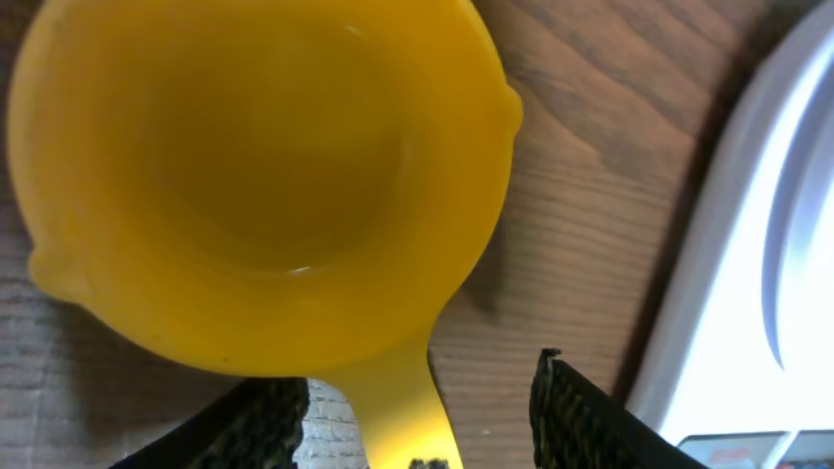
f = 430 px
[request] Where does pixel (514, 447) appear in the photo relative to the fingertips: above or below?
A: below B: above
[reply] A: below
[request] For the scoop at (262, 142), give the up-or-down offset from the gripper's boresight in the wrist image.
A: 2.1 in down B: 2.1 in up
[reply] B: 2.1 in up
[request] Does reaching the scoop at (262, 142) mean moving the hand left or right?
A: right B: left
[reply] B: left
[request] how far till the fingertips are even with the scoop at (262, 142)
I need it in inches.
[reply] 0.4 in
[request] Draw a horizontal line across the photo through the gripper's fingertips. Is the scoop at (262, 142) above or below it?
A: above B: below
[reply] A: above
